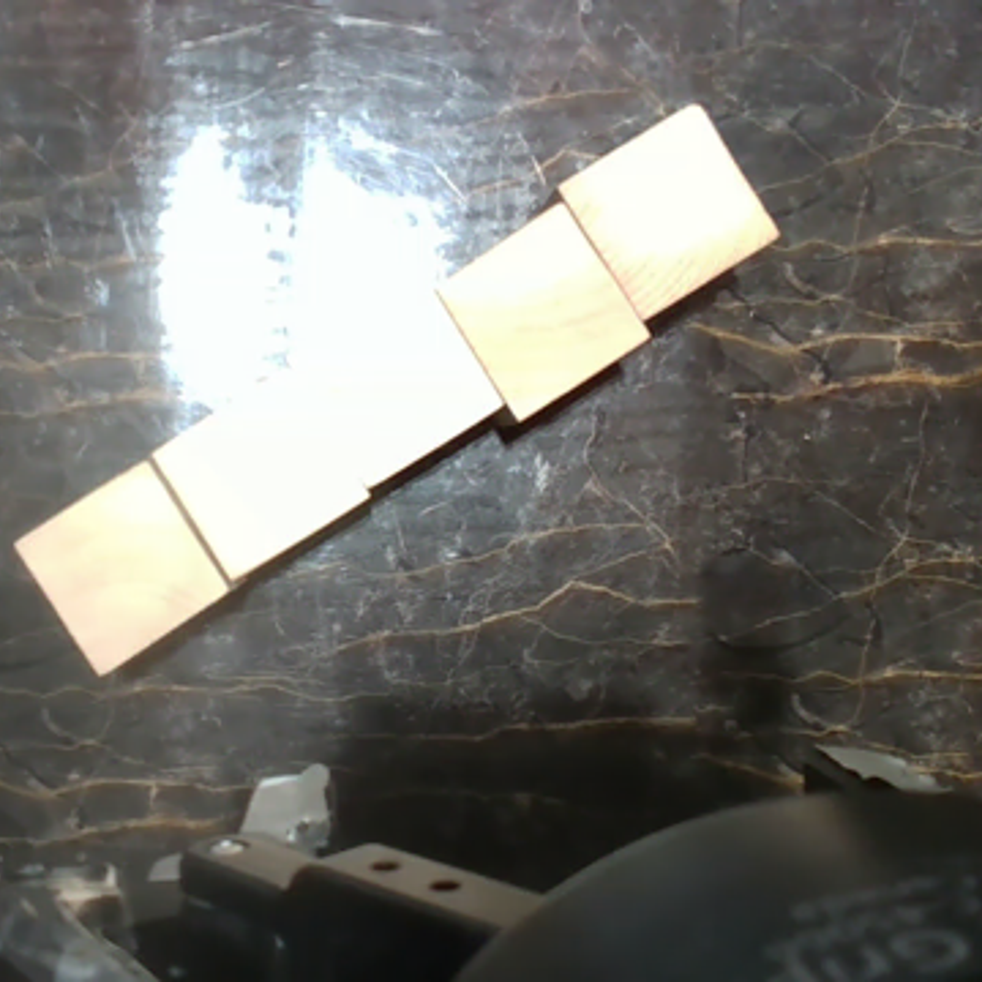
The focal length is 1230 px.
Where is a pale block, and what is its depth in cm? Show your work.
Pixel: (538, 304)
Edge pixels: (494, 246), (584, 379)
Apparent size = √((584 − 494)² + (379 − 246)²) = 161 px
Real size ≈ 4.9 cm
Depth = focal length × real size / apparent size = 1230 × 4.9 / 161 = 37.4 cm
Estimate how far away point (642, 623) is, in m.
0.43
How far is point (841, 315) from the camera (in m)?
0.42
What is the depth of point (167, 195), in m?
0.42
